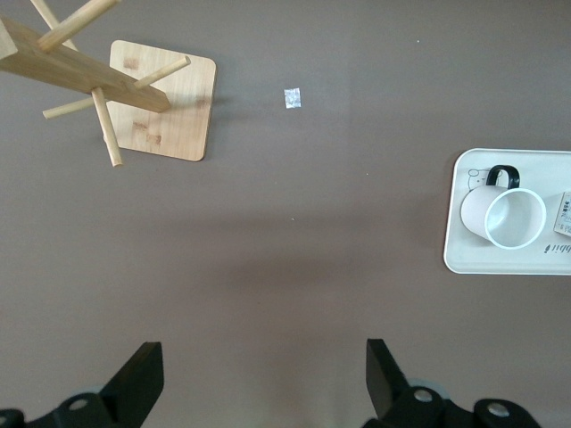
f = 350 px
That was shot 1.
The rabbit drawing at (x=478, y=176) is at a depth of 23.1in.
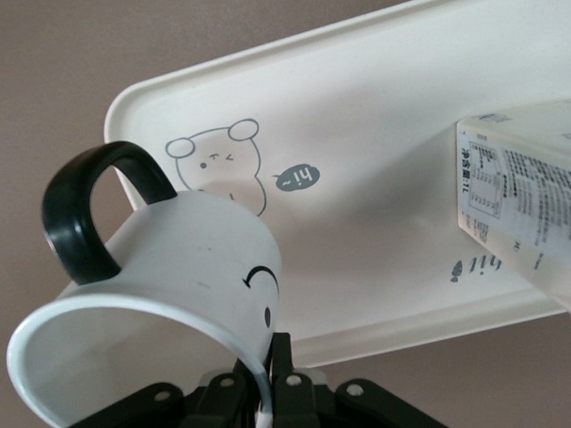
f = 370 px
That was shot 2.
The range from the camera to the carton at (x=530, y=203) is 6.8in.
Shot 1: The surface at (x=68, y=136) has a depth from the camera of 22.0in.
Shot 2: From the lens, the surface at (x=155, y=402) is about 4.2in away.
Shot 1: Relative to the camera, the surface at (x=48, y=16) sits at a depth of 12.0in.
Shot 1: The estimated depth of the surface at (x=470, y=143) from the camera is 22.7in.
